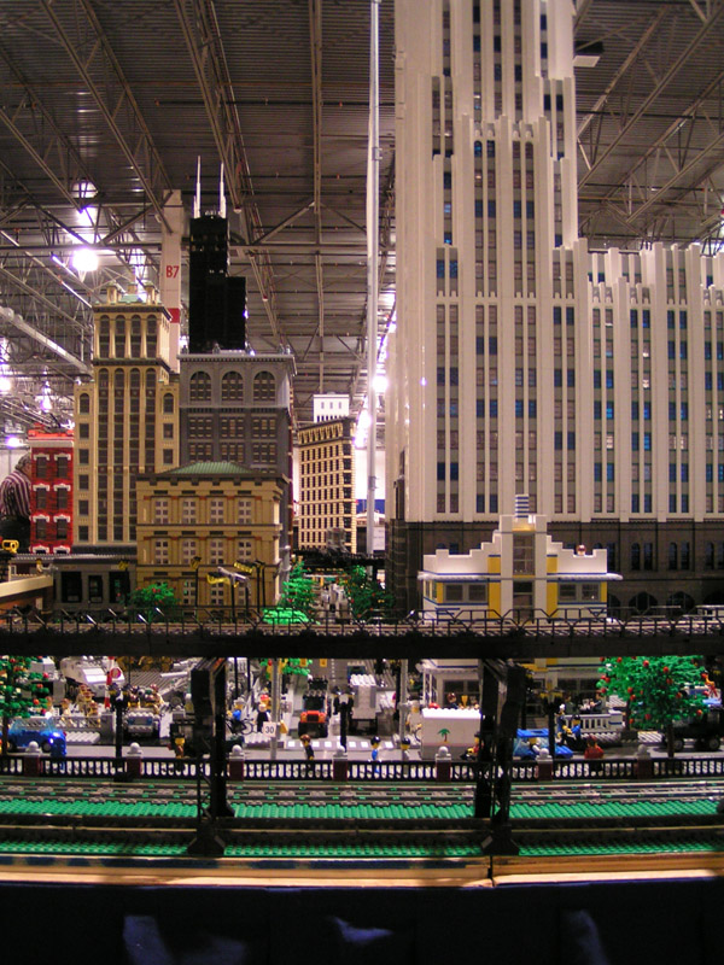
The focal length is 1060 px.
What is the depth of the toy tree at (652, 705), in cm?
125.8
